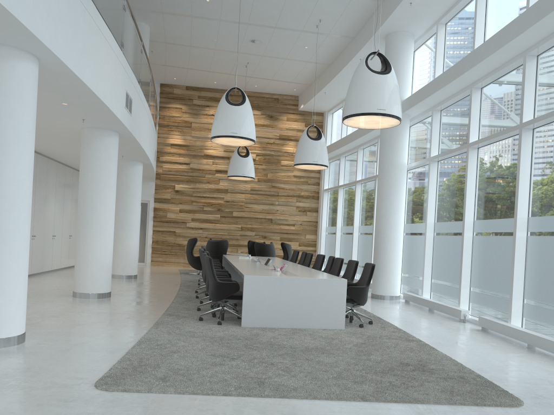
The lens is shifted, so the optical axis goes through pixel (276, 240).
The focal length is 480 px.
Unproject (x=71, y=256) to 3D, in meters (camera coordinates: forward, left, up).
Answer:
(14.99, 6.41, -0.49)

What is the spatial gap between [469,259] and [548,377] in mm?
3998

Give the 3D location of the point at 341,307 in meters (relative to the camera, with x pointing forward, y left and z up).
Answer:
(6.95, -0.93, -0.97)

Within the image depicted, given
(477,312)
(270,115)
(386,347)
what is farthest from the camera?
(270,115)

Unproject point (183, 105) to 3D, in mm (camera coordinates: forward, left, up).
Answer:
(17661, 3455, 4978)

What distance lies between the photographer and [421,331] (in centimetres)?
721

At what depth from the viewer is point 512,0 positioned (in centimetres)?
790

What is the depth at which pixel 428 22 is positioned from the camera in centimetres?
1046

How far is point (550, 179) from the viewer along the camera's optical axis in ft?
22.0

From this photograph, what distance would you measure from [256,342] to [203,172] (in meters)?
12.8

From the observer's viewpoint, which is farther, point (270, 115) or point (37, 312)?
point (270, 115)

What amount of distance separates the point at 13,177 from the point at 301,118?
46.9 feet

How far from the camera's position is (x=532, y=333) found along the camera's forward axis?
6368 mm

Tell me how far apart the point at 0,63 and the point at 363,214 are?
11.3 m

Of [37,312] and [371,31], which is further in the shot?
[371,31]

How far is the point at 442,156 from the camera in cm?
979

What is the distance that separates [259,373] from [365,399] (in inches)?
42.0

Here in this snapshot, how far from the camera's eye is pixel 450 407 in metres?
3.86

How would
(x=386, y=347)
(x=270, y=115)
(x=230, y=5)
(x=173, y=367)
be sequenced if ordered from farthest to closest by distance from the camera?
1. (x=270, y=115)
2. (x=230, y=5)
3. (x=386, y=347)
4. (x=173, y=367)

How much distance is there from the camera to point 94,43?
6330mm

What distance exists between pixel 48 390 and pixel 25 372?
579 millimetres

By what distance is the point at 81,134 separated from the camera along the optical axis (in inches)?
346
